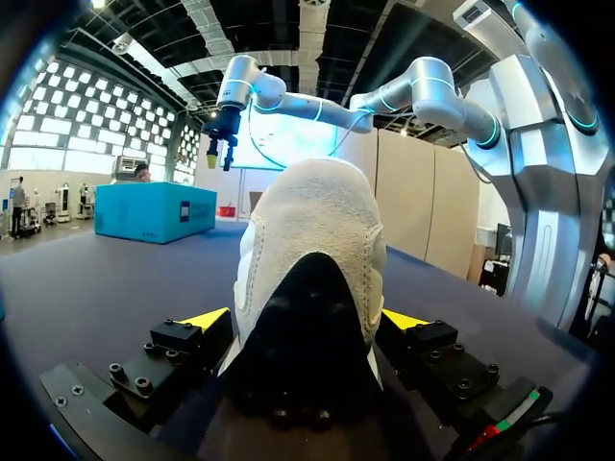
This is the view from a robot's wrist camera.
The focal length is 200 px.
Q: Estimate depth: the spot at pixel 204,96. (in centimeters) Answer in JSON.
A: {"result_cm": 422.1}
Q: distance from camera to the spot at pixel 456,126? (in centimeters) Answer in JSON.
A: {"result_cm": 36.4}
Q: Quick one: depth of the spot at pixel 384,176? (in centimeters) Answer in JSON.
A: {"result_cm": 212.0}
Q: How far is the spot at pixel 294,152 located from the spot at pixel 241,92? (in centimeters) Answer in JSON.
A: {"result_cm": 131.2}
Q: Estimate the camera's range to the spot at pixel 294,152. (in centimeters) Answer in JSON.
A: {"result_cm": 172.1}
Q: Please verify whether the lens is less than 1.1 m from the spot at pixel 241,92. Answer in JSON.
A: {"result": true}
